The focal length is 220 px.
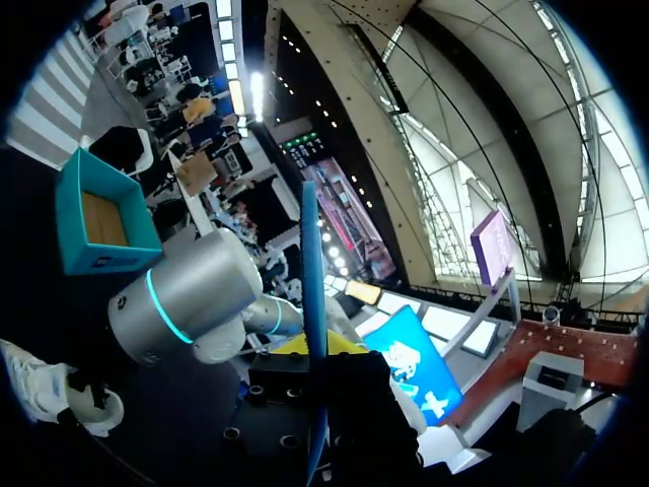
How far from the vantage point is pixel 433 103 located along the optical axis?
4314mm

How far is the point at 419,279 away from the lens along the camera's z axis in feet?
20.551

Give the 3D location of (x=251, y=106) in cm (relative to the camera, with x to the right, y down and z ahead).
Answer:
(-227.1, -458.4, 552.1)

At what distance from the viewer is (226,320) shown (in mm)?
213

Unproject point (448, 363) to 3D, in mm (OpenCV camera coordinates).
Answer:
(1651, 1506, 2161)

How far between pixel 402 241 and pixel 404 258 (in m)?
0.501

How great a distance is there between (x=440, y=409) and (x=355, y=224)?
239.09 inches

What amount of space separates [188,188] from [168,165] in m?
0.359

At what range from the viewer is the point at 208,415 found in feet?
1.523

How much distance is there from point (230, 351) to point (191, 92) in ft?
17.345

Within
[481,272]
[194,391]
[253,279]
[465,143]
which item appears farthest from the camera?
[465,143]

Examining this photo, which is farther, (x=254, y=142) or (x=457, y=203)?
(x=254, y=142)

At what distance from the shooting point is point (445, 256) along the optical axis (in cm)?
544.2

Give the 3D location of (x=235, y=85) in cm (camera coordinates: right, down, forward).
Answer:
(-262.2, -491.7, 469.4)

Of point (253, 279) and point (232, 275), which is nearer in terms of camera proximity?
point (232, 275)

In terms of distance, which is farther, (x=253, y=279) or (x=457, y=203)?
(x=457, y=203)

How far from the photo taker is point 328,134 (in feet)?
21.043

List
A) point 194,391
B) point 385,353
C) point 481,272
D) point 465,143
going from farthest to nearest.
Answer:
point 465,143 > point 481,272 > point 385,353 > point 194,391

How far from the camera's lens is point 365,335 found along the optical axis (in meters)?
1.299

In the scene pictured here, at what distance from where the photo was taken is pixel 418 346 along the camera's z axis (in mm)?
1270

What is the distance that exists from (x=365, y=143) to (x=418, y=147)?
64.96 inches

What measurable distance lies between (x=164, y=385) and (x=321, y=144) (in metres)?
7.276

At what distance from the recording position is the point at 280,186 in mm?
6309
